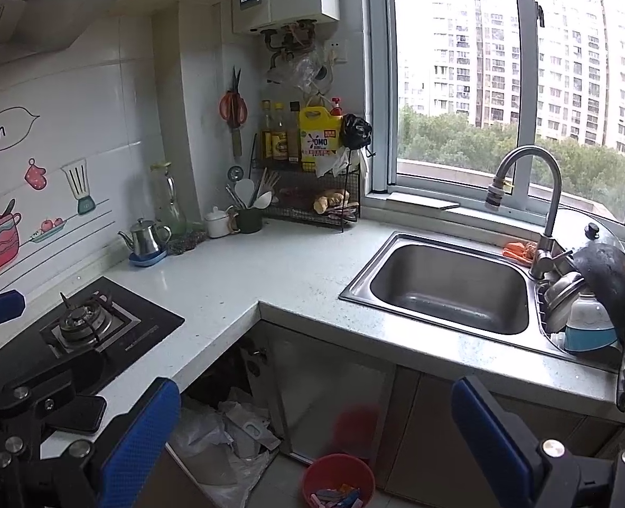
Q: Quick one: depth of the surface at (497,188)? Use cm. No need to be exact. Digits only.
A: 61
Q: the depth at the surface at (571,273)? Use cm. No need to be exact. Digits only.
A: 59
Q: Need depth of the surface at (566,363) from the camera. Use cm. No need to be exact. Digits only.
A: 43
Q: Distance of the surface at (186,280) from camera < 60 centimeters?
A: no
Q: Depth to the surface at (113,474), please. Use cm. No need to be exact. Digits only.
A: 6
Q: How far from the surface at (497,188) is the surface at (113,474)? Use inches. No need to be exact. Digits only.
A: 29
